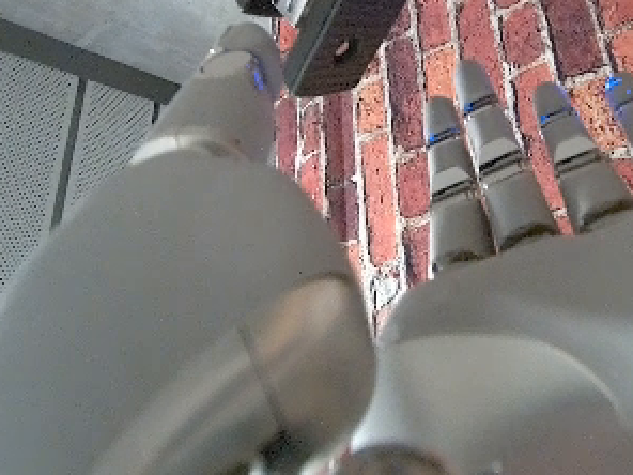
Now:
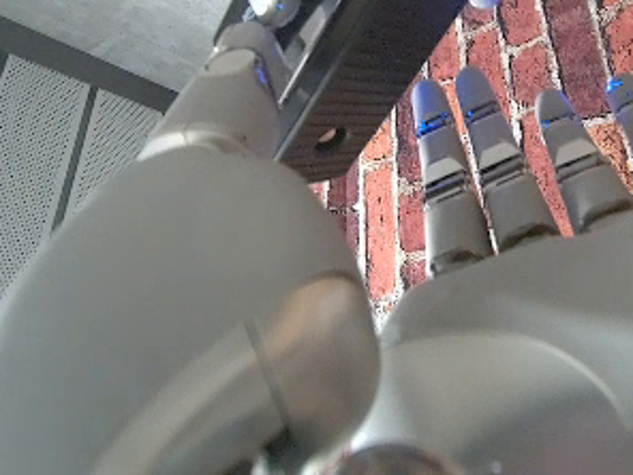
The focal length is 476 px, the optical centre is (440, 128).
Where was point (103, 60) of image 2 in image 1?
[90, 51]
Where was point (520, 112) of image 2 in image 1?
[512, 77]
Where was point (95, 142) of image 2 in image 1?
[88, 134]
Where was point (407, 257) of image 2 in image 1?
[407, 224]
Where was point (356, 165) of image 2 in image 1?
[351, 138]
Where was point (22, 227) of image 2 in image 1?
[21, 222]
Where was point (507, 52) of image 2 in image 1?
[497, 14]
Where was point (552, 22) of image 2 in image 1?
out of view
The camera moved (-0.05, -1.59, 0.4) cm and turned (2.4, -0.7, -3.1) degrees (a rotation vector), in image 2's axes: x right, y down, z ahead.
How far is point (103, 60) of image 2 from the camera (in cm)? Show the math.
In image 1: (90, 51)
Lens distortion: small, but non-square pixels can throw off triangulation
Depth ≈ 131.6 cm
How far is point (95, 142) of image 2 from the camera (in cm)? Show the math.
In image 1: (88, 134)
Lens distortion: small
Without the rotation = (88, 134) rotated by (-2.4, 0.7, 3.1) degrees = (96, 135)
Parallax in y = 135 - 142 = -7 px, too small to triangulate
Depth ≈ 125.3 cm
